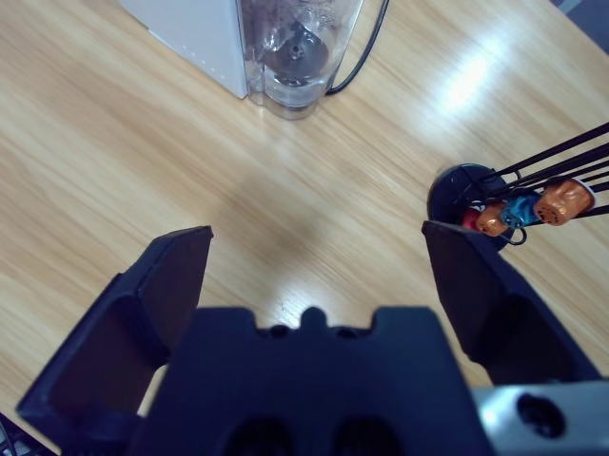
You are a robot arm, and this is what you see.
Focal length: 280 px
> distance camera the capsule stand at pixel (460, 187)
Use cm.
~32.6 cm
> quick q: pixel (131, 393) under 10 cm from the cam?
yep
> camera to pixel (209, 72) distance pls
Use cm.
~29.4 cm
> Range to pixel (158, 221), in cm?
~28.2 cm
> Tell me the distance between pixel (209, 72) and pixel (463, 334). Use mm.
~329 mm
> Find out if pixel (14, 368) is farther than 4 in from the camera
yep
